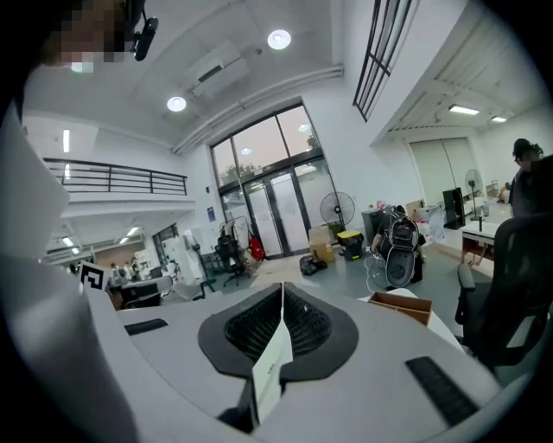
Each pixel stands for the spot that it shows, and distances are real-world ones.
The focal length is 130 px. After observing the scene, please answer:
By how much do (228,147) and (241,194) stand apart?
1.74m

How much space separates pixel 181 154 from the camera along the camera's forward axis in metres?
3.97

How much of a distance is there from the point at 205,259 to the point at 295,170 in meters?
3.90

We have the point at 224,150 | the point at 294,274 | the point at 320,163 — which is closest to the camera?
the point at 294,274

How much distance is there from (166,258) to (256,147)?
6.58 metres

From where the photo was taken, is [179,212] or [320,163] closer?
[320,163]

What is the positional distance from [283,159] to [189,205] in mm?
3406

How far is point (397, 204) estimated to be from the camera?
8.523 feet

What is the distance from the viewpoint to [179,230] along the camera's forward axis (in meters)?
4.38

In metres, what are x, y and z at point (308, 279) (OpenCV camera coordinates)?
(0.428, 1.029, 2.223)

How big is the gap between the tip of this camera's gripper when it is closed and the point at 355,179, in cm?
339.3

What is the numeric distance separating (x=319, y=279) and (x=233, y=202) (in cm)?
332.3

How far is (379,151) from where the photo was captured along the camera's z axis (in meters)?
2.57

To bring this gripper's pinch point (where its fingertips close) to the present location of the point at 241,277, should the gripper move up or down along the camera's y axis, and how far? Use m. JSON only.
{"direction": "down", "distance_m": 1.317}

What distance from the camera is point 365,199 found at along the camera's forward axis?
2.82m

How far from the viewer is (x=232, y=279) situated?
297.1cm

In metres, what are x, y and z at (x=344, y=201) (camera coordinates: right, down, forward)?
(1.350, -0.460, 2.775)

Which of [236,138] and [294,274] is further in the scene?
[236,138]

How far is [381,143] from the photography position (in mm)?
2526

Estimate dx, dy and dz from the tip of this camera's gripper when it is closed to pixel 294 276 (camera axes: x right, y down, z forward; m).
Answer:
(0.205, 1.025, 2.357)

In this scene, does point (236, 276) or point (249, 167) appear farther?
point (249, 167)

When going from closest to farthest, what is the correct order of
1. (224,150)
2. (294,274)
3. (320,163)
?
(294,274)
(320,163)
(224,150)

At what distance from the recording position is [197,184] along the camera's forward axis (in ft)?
12.85

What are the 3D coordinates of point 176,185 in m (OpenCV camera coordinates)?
(-3.673, -1.234, 3.662)

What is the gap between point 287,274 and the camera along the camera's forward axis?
260.2 cm

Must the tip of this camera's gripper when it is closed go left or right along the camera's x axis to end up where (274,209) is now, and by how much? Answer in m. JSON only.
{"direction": "left", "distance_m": 0.267}

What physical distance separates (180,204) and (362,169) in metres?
5.27
